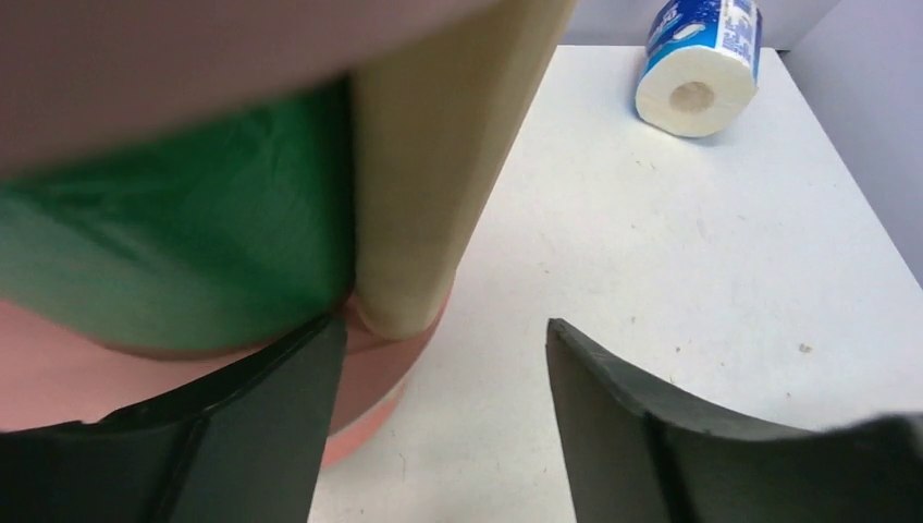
Query: Tool tip moves 50 cm along its heading. Still short of the roll at pixel <697, 86> afterwards?
Result: no
Query: The gripper must shift which way to line up with the roll at pixel <697, 86>, left or right?
Result: To bring the tool in line with the roll at pixel <697, 86>, nudge it right.
